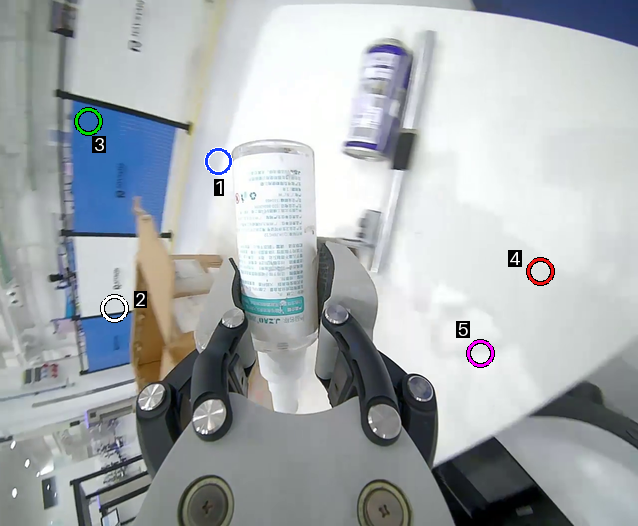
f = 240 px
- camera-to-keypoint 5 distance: 7.1 in
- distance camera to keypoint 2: 134.6 in
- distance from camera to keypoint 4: 6.0 in
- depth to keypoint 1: 82.1 in
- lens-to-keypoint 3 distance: 83.3 in
